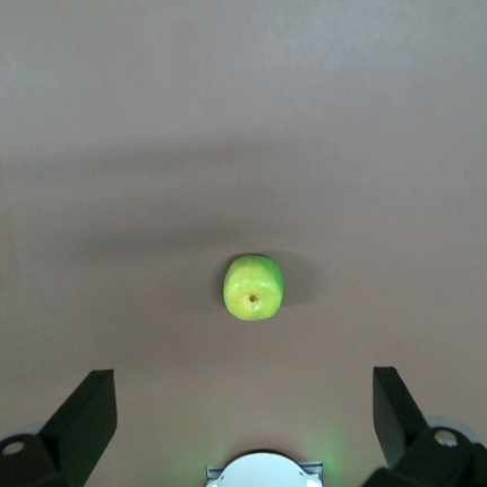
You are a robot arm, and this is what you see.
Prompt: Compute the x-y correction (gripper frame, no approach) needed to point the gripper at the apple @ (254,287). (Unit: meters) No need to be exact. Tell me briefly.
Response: Shift 0.01 meters left and 0.07 meters down.

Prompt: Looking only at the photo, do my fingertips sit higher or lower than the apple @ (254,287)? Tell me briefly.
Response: The fingertips are lower in the photo.

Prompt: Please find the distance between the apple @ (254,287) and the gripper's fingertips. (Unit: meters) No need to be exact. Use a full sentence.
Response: The distance separating the apple @ (254,287) from the fingertips is 0.37 meters.

